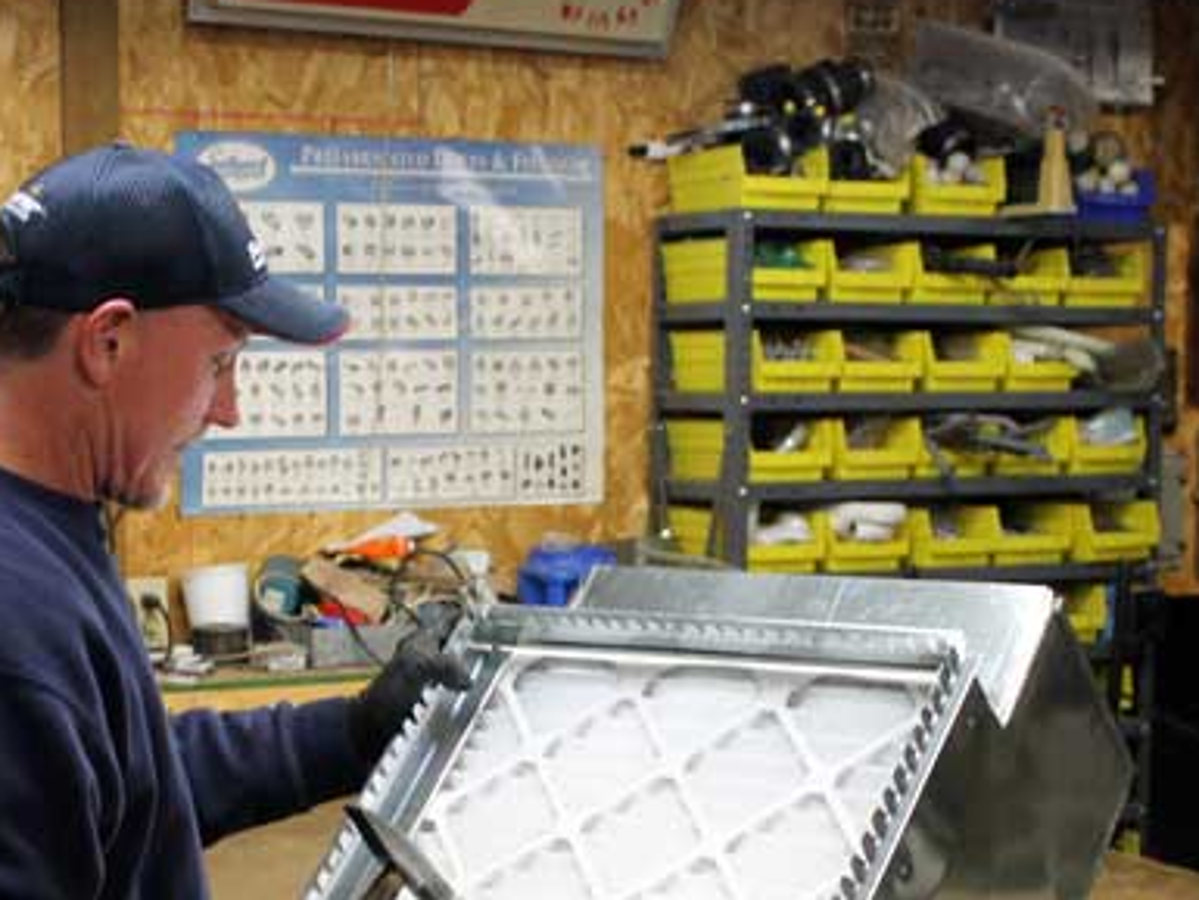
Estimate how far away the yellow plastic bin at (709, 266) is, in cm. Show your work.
Edge pixels: (659, 270), (831, 270)
Real size ≈ 29.1 cm
Size in the image = 831 − 659 = 172 px
Focal length ≈ 2350 px
Distance = focal length × real size / size in the image = 2350 × 29.1 / 172 = 397.6 cm
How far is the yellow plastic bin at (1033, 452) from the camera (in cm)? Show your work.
Edge pixels: (993, 450), (1073, 450)
Real size ≈ 14.6 cm
Size in the image = 1073 − 993 = 80 px
Distance = focal length × real size / size in the image = 2350 × 14.6 / 80 = 428.9 cm
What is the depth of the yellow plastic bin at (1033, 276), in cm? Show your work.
Edge pixels: (996, 279), (1069, 279)
Real size ≈ 13.1 cm
Size in the image = 1069 − 996 = 73 px
Distance = focal length × real size / size in the image = 2350 × 13.1 / 73 = 421.7 cm
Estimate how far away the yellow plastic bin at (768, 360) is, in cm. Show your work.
Edge pixels: (667, 361), (841, 361)
Real size ≈ 29.8 cm
Size in the image = 841 − 667 = 174 px
Distance = focal length × real size / size in the image = 2350 × 29.8 / 174 = 402.5 cm
